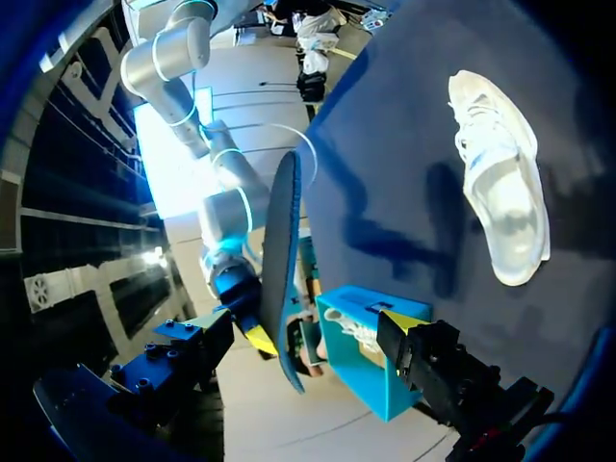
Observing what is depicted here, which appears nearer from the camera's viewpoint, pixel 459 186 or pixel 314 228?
pixel 459 186

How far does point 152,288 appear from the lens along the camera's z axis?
3.940 meters

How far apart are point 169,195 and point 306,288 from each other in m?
1.528

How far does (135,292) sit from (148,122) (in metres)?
4.071

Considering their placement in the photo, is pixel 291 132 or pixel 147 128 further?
pixel 291 132

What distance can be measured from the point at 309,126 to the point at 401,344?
842 millimetres

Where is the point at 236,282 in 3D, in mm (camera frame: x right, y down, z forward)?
(-100, 67, 276)

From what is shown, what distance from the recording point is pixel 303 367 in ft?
5.183

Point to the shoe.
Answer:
[500, 184]

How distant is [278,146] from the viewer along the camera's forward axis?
6.791 ft

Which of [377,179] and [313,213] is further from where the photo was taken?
[313,213]

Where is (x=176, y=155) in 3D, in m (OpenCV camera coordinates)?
(-1.021, -0.638, 1.283)

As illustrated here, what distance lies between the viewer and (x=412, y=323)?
76mm

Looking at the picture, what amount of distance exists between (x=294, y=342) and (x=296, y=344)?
3.8 cm

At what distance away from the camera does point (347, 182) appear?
0.595 metres

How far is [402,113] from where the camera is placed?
0.329 m

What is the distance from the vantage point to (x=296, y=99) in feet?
6.788

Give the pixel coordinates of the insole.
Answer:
[281, 279]

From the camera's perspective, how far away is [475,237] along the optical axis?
9.78 inches
